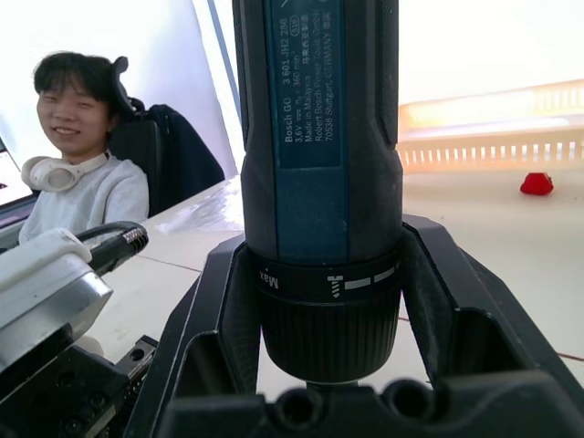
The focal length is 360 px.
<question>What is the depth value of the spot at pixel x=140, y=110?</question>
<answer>969 mm.</answer>
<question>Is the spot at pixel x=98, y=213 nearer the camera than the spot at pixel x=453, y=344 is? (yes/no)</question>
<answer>No.</answer>
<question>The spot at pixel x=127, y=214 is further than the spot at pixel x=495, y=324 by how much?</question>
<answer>778 mm.</answer>
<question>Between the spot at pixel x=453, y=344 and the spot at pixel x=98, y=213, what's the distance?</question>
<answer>960 mm.</answer>
